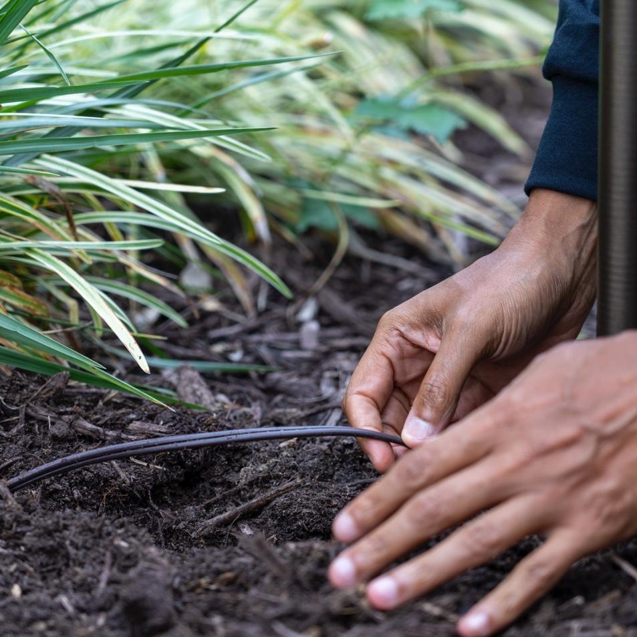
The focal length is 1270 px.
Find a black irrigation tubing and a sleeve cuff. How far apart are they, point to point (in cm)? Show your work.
Black irrigation tubing: pixel (184, 445), depth ≈ 62.9 cm
Sleeve cuff: pixel (582, 146), depth ≈ 68.3 cm
Offset across the image ≈ 26.3 cm
Depth offset = 68.3 - 62.9 = 5.4 cm
Total distance = √(offset across the image² + depth offset²) = √(26.3² + 5.4²) = 26.8 cm
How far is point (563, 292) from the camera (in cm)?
70.4
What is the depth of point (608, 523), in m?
0.513
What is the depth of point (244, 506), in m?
0.649
